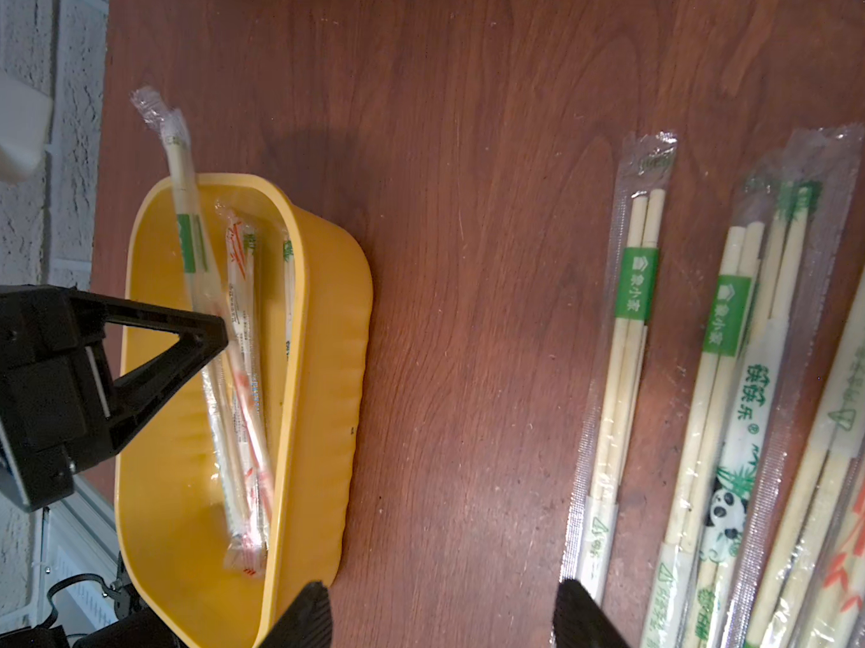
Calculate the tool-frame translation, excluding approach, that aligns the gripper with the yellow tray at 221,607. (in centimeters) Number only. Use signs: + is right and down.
-14.4, 15.7

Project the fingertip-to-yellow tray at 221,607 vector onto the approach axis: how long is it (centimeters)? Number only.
11.3

